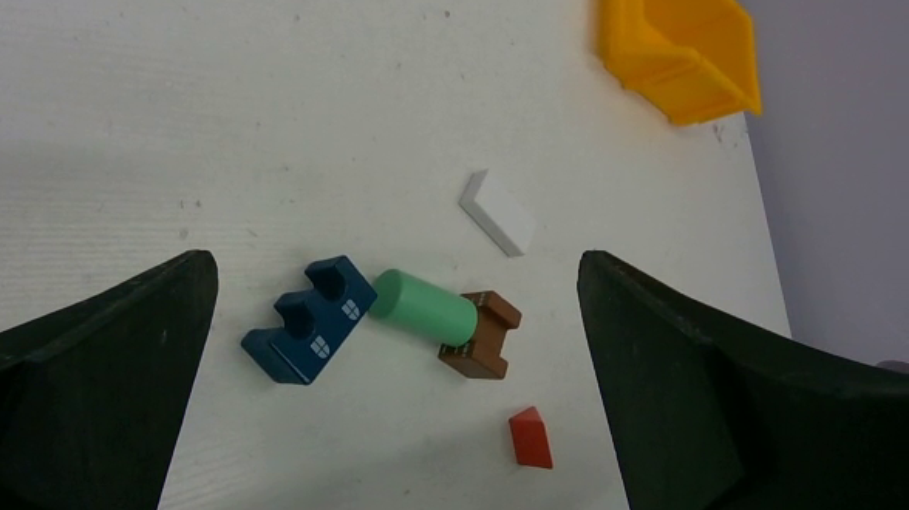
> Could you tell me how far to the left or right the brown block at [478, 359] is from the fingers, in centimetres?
Looks like 4.0 centimetres to the right.
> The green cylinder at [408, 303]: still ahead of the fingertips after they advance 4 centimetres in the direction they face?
Yes.
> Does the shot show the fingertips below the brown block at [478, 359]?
No.
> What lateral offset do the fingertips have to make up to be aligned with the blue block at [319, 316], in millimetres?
41 millimetres to the left, approximately.
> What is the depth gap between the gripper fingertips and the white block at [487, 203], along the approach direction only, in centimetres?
Approximately 18.3 centimetres.
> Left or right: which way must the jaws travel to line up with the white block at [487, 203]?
Right.
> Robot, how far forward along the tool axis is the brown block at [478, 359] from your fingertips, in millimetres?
Close to 79 millimetres.
